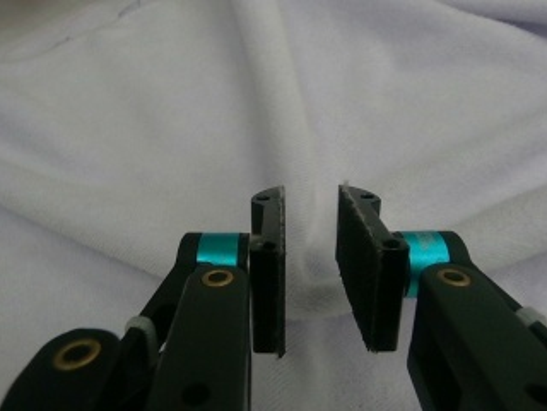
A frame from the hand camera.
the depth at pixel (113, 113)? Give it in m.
about 0.206m
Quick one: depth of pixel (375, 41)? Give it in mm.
about 215mm
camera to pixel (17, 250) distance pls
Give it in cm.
about 16.2cm
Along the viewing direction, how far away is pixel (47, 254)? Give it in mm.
about 160mm
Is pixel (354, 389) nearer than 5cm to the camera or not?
no
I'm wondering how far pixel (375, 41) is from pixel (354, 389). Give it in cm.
about 18.4cm
